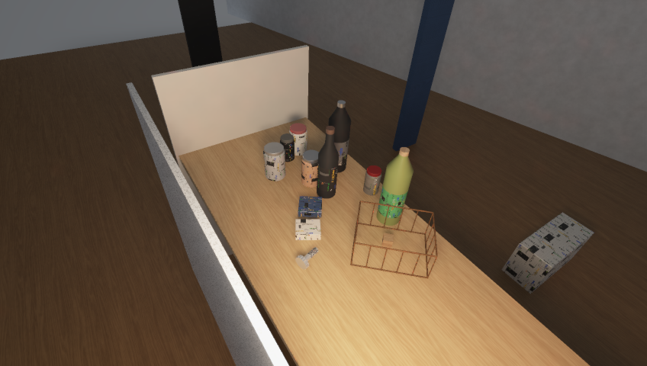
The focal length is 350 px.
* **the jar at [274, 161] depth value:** 1.34 m
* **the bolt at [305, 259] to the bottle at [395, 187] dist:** 0.37 m
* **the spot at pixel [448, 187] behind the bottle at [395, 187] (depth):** 1.52 m
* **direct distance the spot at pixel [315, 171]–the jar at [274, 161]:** 0.16 m
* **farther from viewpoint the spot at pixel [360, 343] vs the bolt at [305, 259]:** The bolt at [305, 259]
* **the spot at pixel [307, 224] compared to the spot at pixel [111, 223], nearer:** The spot at pixel [307, 224]
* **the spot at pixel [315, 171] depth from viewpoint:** 1.34 m
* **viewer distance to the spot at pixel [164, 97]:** 1.33 m
